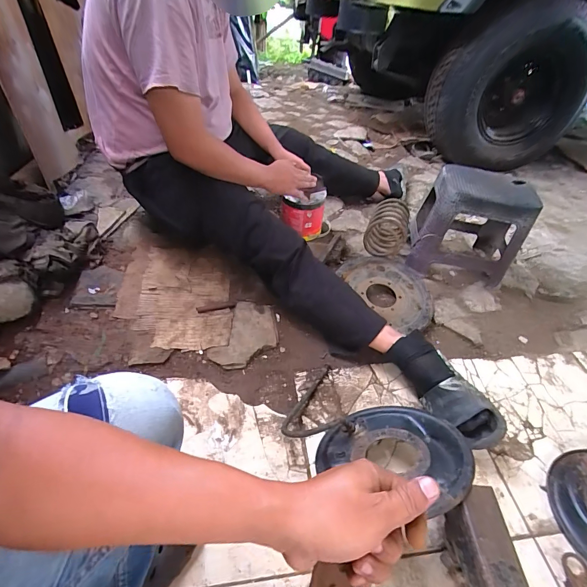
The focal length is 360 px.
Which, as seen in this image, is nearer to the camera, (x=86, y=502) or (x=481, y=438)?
(x=86, y=502)

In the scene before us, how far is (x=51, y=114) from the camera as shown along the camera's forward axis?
118.7 cm

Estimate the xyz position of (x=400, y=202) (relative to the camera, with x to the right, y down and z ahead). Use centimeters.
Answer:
(41.4, -35.3, 138.0)

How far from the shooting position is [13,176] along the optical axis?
3.328ft

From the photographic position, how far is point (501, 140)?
1690 millimetres

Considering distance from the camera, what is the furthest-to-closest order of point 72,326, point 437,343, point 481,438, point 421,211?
point 421,211, point 437,343, point 72,326, point 481,438

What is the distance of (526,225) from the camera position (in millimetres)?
1018

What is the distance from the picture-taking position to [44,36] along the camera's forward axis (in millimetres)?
1308

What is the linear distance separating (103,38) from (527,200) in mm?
1112

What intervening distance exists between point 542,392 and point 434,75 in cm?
136.7

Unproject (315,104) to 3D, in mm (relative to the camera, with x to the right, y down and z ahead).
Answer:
(149, -1270, 2393)

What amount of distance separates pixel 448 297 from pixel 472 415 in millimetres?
472

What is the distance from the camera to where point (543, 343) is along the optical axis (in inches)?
40.37

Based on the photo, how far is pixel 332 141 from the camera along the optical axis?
2010mm

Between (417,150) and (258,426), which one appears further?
(417,150)

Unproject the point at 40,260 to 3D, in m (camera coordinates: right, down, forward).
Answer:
(-0.625, -0.081, 0.878)

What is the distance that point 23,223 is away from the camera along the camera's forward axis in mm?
964

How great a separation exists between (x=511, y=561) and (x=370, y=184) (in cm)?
127.7

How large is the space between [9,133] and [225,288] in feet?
2.690

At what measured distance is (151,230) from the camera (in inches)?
47.67

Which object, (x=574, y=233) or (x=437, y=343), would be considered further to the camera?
(x=574, y=233)

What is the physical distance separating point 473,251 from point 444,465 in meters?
0.934

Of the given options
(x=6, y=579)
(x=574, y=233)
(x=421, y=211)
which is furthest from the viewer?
(x=574, y=233)
